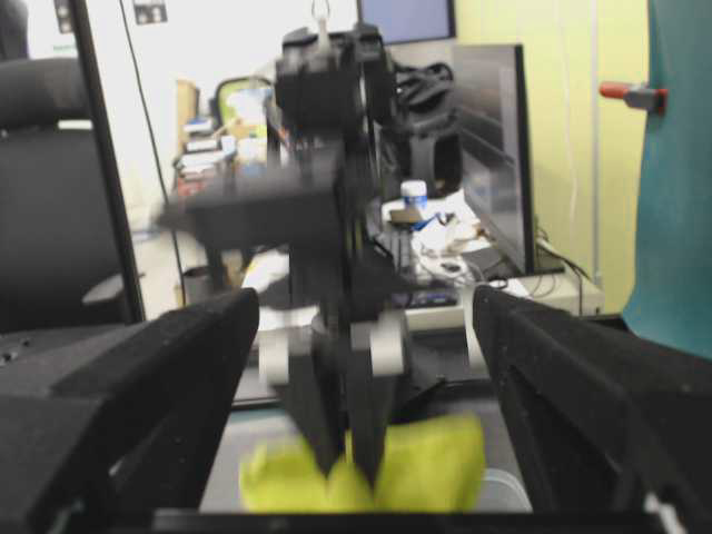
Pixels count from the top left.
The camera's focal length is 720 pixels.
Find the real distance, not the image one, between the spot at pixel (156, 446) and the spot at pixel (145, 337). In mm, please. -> 22
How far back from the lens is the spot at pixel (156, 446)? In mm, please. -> 123
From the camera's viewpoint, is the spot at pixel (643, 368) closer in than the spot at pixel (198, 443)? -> yes
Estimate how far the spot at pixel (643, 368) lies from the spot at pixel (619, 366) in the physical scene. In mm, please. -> 3
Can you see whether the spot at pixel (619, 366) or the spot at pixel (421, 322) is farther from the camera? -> spot at pixel (421, 322)
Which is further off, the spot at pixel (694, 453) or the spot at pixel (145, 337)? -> spot at pixel (145, 337)
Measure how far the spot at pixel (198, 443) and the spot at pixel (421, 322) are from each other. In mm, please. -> 794
